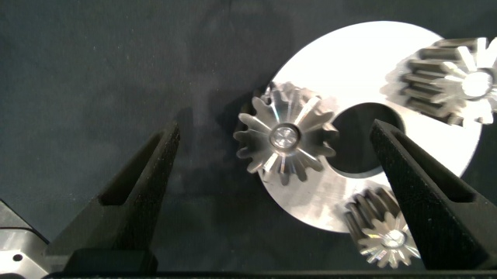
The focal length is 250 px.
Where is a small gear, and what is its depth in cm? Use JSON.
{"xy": [289, 126], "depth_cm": 12.2}
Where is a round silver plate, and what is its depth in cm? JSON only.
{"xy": [351, 65], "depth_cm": 14.0}
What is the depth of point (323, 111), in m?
0.12
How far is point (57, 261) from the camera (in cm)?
6.5
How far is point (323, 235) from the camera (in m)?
0.19
